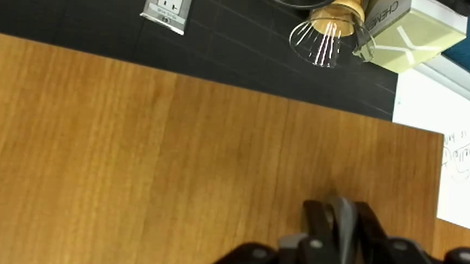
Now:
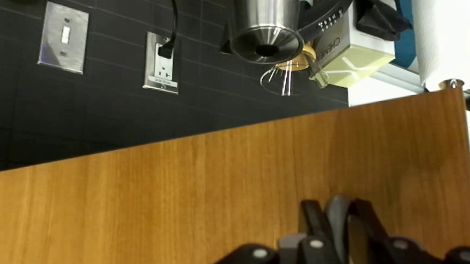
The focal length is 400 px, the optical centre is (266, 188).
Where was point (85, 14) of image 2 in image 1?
out of view
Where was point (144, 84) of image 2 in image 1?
[143, 12]
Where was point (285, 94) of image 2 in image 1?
[318, 63]
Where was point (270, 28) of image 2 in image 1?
out of view
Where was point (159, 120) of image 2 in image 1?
[152, 59]
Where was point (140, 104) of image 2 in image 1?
[132, 35]
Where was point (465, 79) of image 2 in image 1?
out of view
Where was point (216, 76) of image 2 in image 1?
[236, 23]
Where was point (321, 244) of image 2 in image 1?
on the gripper
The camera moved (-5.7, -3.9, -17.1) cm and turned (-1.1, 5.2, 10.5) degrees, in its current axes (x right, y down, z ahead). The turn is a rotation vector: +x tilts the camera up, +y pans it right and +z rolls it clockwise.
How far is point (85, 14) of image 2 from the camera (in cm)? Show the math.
In image 1: out of view, so can't triangulate
Depth ≈ 70.2 cm
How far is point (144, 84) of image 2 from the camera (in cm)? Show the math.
In image 1: (143, 12)
Lens distortion: small
Without the rotation = (143, 12) rotated by (1.1, -5.2, -10.5) degrees = (68, 26)
Parallax in x = 68 − 144 = -76 px
Pixels from centre = 68 − 266 = -198 px
Depth = (focal length × move right − pixels from centre × move ahead) / parallax = (400 × (-5.7) − (-198) × (-17.1)) / (-76) = (-2280 − 3385.8) / (-76) = -5665.8 / (-76) = 74.5 cm
